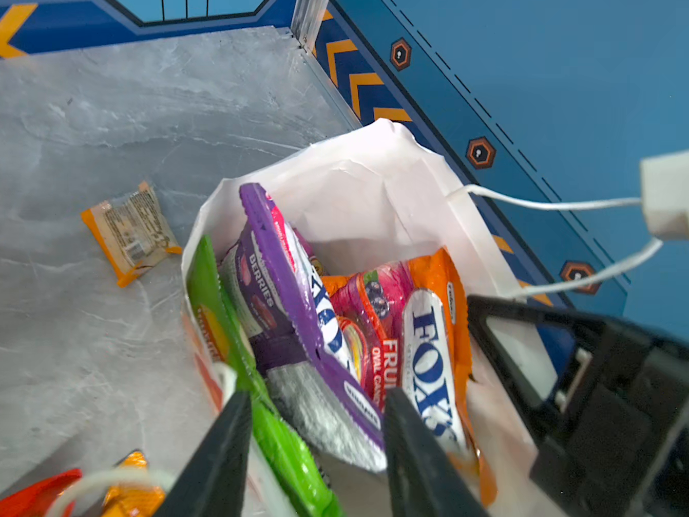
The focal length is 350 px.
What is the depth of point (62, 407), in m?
0.311
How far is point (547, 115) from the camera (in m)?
0.417
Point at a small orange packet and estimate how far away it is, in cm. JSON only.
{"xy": [134, 230], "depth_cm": 38.3}
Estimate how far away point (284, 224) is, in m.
0.167
